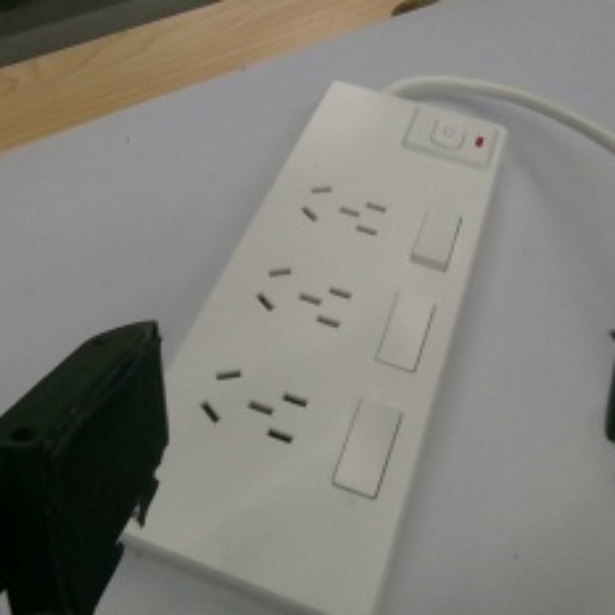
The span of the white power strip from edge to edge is 8.2 cm.
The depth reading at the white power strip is 18.7 cm.
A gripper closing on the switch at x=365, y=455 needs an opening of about 1.4 cm.
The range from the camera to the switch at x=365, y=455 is 17.4 cm.
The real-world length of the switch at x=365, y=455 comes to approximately 2.9 cm.
